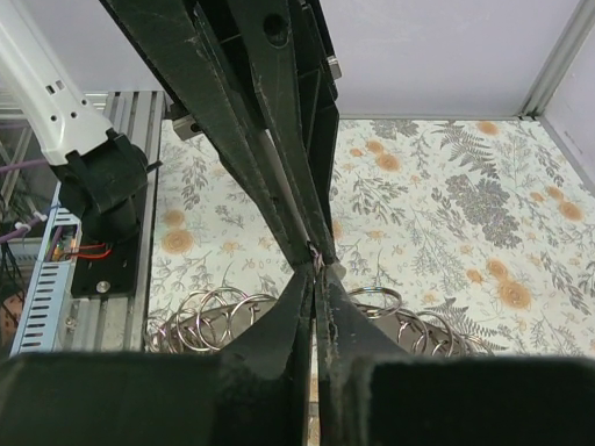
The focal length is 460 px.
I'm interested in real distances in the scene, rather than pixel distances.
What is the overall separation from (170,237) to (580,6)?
775mm

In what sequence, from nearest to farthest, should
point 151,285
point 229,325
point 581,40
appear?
point 229,325 < point 151,285 < point 581,40

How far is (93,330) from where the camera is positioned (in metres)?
0.512

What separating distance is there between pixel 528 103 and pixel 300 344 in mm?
977

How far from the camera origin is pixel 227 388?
0.033 metres

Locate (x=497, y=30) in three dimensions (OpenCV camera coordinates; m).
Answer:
(0.353, -0.339, 0.776)

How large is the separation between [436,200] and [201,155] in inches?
14.49

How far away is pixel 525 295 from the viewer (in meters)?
0.596

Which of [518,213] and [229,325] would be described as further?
[518,213]

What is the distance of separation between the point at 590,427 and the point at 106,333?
544 millimetres

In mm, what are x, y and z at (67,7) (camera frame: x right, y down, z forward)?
(-336, -316, 673)

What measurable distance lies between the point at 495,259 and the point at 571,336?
0.135 m

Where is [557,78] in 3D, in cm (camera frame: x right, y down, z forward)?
(49.9, -27.8, 84.0)

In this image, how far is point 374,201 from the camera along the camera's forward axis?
26.69 inches

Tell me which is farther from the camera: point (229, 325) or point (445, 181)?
point (445, 181)

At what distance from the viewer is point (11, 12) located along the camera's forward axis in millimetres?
410

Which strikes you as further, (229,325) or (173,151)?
(173,151)

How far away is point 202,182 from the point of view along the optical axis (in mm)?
669

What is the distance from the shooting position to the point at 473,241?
64.7cm

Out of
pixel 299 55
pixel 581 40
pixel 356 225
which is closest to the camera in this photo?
pixel 299 55

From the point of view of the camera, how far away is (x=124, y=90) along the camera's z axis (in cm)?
78.8

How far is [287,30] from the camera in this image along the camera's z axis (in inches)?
5.74

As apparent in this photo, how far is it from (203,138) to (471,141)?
1.523ft
